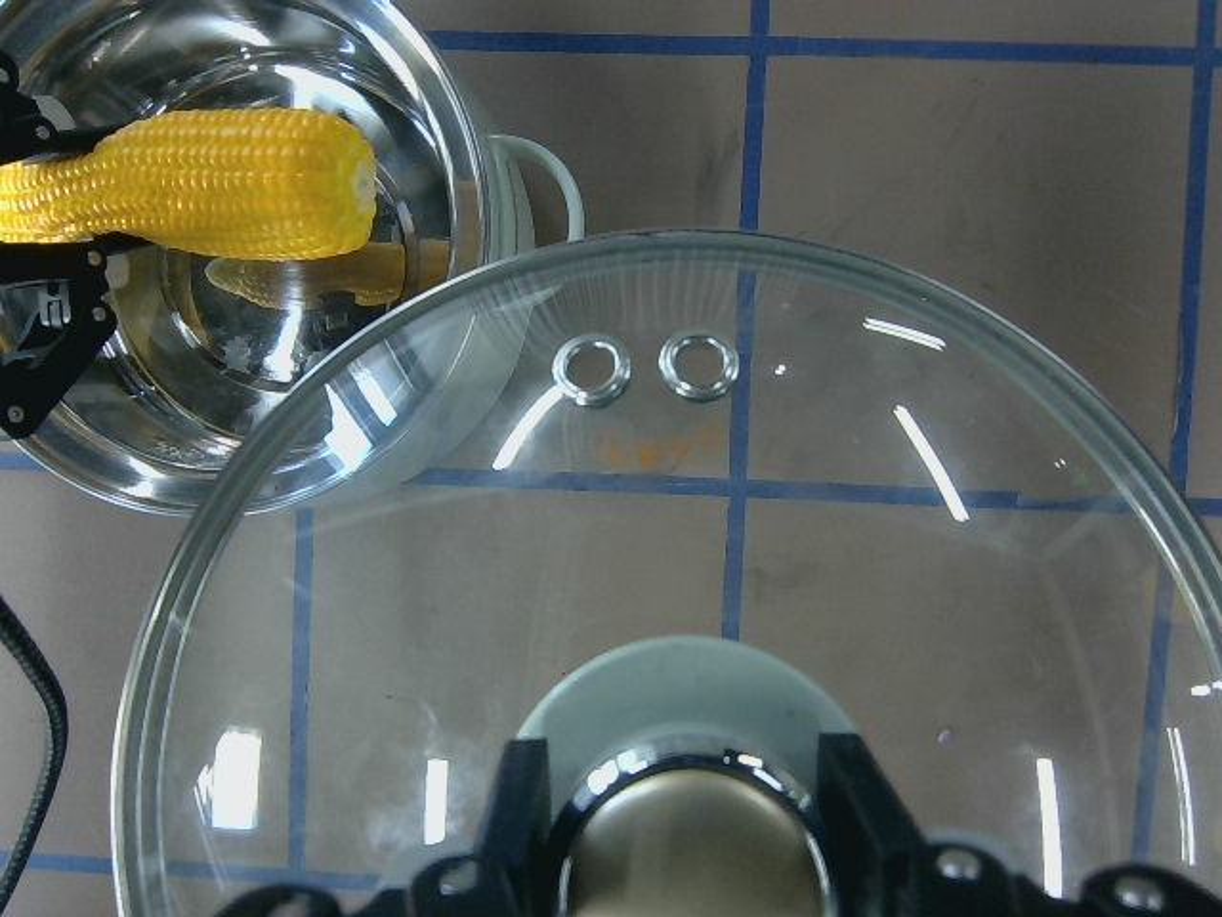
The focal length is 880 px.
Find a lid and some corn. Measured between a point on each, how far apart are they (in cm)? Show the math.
Lid: at (978, 648), depth: about 44.0 cm
Corn: at (252, 182), depth: about 31.6 cm
Offset in the image plane: about 36.6 cm
Depth offset = 44.0 - 31.6 = 12.4 cm
Total distance = sqrt(offset in the image plane^2 + depth offset^2) = sqrt(36.6^2 + 12.4^2) = 38.6 cm
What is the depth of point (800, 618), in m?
0.471
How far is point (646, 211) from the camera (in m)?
0.478
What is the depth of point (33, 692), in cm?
51.3
